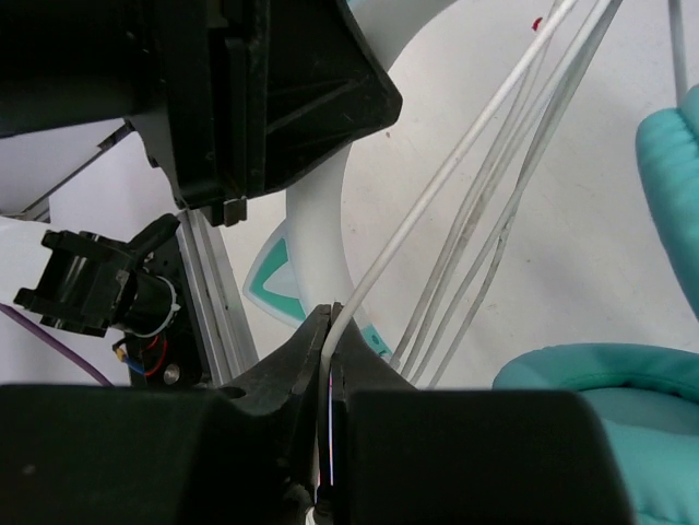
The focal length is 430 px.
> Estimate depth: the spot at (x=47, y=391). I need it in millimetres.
33 millimetres
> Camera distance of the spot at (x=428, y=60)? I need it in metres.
0.434 metres
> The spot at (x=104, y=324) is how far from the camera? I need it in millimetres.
363 millimetres
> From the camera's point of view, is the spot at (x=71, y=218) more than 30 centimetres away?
yes
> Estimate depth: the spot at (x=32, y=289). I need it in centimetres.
31.8 centimetres
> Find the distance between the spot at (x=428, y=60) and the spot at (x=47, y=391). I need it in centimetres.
47.0 centimetres
